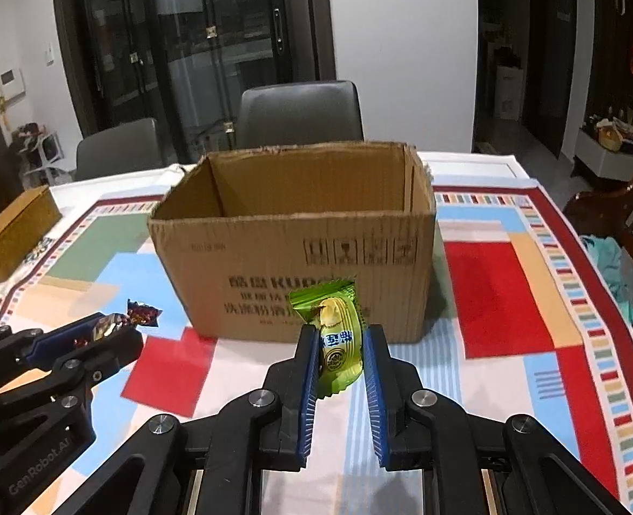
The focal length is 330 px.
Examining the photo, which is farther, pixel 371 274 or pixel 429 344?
pixel 429 344

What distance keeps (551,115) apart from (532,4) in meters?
1.172

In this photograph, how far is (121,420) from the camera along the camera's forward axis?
0.885 ft

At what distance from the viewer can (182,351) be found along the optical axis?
33.5 cm

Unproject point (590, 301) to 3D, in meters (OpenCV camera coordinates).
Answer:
(0.328, 0.057, 0.300)

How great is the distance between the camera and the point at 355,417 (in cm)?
26.2

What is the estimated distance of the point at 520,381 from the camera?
0.253 metres

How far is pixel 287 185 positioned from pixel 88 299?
34.9 centimetres

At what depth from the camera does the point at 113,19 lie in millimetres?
1239

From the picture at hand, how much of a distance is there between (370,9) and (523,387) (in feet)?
4.370

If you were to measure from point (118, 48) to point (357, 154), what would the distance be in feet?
6.209

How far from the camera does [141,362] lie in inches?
12.85

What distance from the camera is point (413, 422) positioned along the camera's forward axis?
0.070 m

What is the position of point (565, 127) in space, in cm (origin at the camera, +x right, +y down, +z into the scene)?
(196.8, -102.4, 195.5)

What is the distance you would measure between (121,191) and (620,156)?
2.524 meters

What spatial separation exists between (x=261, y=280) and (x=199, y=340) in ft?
0.439

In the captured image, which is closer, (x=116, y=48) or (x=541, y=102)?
(x=116, y=48)

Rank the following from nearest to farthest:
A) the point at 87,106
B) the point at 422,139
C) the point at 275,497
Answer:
the point at 275,497, the point at 422,139, the point at 87,106

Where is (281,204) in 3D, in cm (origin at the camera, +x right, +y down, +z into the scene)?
(-4.1, -6.2, 38.9)

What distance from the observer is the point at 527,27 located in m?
2.202

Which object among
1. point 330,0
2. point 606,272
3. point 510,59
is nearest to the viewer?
point 606,272

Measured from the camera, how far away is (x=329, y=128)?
35.51 inches

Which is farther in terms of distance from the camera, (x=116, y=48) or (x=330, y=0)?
(x=116, y=48)
